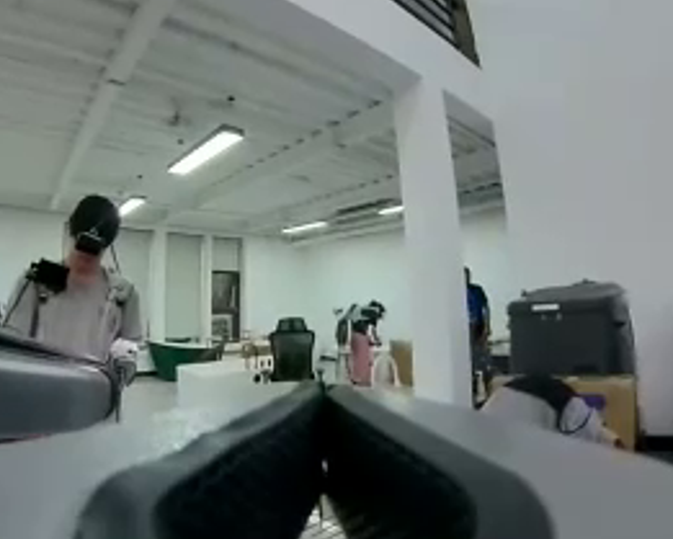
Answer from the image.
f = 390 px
viewer distance to the spot at pixel (x=150, y=112): 2.65 metres
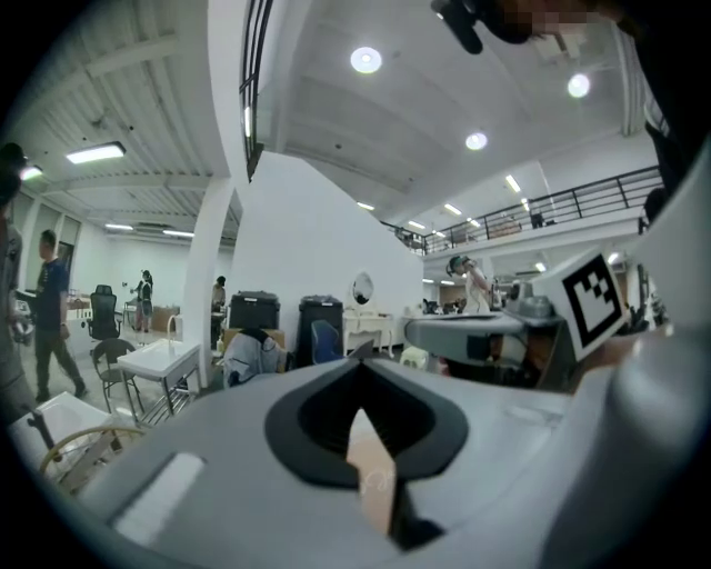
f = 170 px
viewer distance to the spot at pixel (x=391, y=201): 7.73 metres
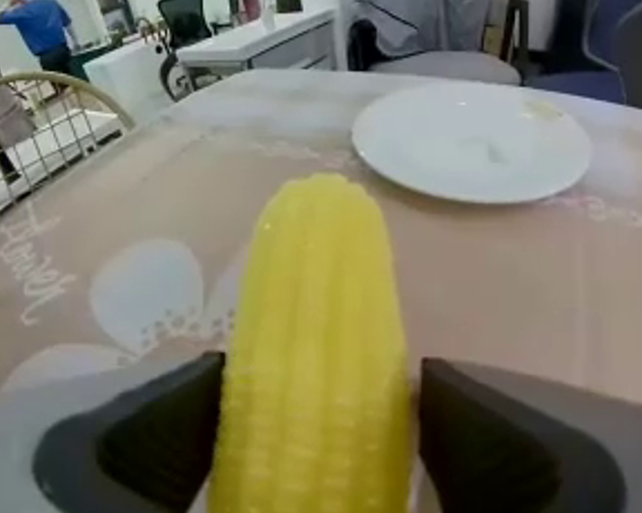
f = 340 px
viewer distance to the spot at pixel (x=94, y=322): 0.15 metres
